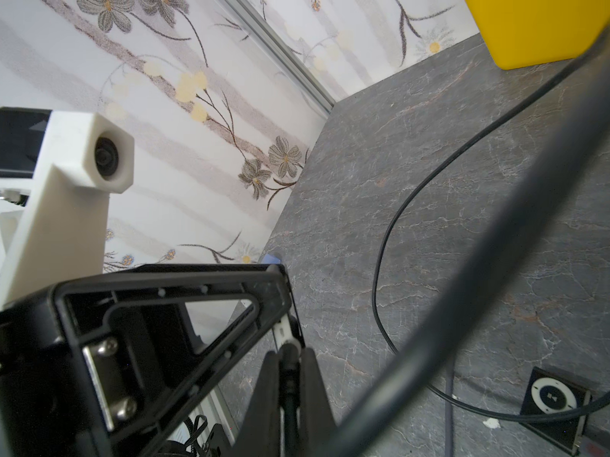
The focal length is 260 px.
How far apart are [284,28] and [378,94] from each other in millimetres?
305

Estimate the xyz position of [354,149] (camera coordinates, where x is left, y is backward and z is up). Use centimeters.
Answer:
(-9.6, -51.5, 14.7)

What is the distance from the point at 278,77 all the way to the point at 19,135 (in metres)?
0.695

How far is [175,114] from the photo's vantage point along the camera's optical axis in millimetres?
556

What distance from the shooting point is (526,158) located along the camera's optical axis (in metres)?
0.281

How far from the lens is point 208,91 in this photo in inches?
23.30

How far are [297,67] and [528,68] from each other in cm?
52.3

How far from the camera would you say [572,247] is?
0.743 ft

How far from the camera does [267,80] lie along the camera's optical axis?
676mm

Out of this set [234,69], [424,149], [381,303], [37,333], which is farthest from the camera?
[234,69]

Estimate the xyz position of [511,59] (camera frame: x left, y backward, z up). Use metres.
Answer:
(-0.261, -0.342, 0.201)

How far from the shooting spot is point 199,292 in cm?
9.7

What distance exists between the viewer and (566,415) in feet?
0.593

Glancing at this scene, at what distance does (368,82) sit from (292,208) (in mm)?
346

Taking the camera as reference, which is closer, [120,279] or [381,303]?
[120,279]

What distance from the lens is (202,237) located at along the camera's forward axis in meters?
0.613

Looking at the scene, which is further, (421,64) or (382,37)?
(382,37)
